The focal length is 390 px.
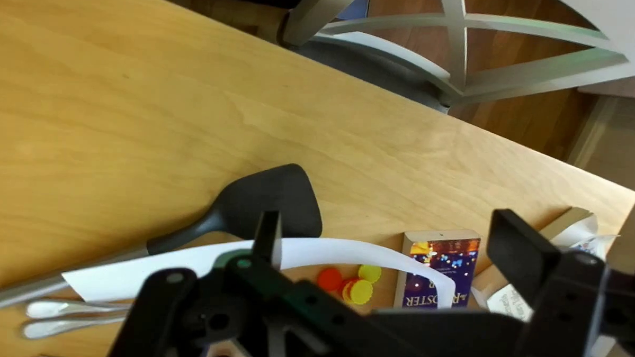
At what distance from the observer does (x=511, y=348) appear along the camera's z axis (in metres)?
0.085

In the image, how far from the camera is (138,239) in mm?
422

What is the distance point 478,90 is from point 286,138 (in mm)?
390

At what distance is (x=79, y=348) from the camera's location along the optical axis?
445 mm

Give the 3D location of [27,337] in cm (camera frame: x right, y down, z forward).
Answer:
(-30.6, 16.9, 40.9)

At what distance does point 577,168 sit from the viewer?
1.784 ft

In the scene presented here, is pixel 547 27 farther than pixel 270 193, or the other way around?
pixel 547 27

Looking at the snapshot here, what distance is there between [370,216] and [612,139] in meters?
1.267

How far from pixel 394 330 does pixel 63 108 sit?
39.0 centimetres

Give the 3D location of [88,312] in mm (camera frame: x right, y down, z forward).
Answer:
(-255, 150, 431)

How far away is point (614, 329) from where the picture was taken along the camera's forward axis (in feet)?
0.379

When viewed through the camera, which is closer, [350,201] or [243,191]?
[243,191]

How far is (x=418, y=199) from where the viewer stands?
493 millimetres

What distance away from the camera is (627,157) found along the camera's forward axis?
126.1 centimetres

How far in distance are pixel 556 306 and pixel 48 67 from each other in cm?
41.9

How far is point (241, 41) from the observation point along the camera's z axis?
385mm

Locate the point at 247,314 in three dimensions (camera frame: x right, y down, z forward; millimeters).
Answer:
(-21, 40, 115)

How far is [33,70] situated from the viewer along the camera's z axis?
0.349 meters

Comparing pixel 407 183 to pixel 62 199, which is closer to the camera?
pixel 62 199

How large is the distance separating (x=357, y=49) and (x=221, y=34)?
1.102ft

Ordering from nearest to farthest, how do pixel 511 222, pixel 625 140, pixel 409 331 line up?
pixel 409 331 < pixel 511 222 < pixel 625 140

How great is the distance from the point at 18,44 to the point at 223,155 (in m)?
0.202

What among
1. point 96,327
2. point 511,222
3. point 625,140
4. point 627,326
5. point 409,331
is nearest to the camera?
point 409,331
